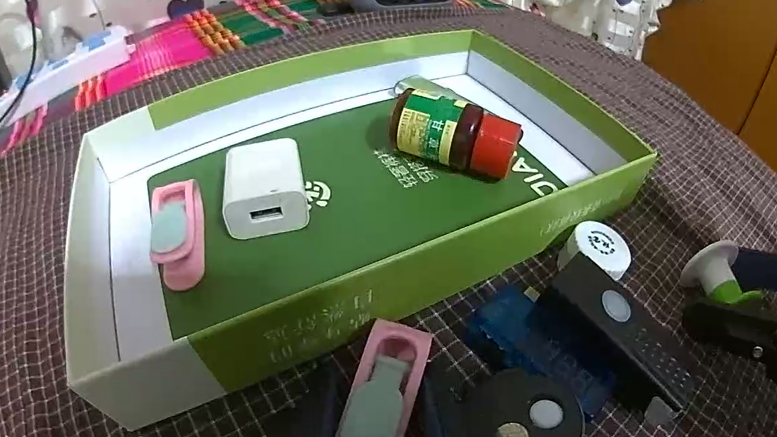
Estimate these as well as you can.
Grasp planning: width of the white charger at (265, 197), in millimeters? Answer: The estimated width of the white charger at (265, 197) is 32 mm.
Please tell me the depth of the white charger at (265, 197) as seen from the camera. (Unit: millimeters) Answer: The camera sees the white charger at (265, 197) at a depth of 144 mm.
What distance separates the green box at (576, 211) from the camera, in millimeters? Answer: The depth of the green box at (576, 211) is 144 mm.
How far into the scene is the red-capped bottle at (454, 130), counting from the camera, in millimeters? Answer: The red-capped bottle at (454, 130) lies at roughly 164 mm from the camera.
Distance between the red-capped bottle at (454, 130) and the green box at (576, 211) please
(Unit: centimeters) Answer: Taking depth into account, the red-capped bottle at (454, 130) and the green box at (576, 211) are 6.1 cm apart.
